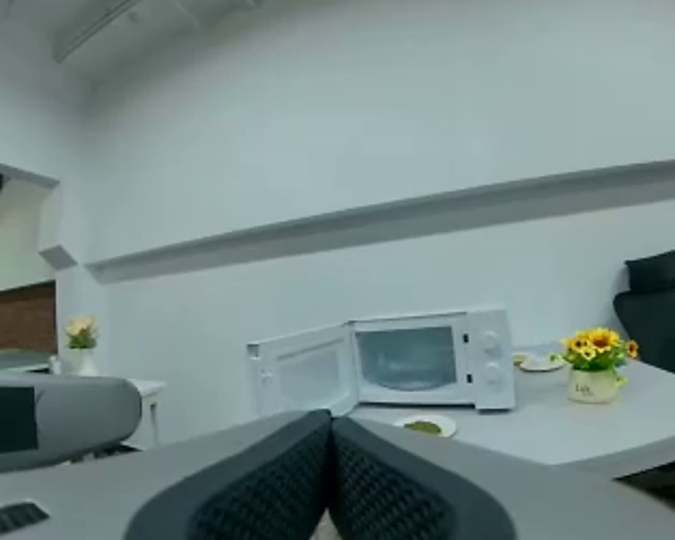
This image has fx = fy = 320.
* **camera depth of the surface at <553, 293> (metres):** 1.31
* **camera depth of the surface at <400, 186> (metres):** 1.40
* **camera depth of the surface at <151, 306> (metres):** 2.03
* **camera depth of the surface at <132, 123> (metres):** 2.02
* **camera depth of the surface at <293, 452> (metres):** 0.09
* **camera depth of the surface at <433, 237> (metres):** 1.49
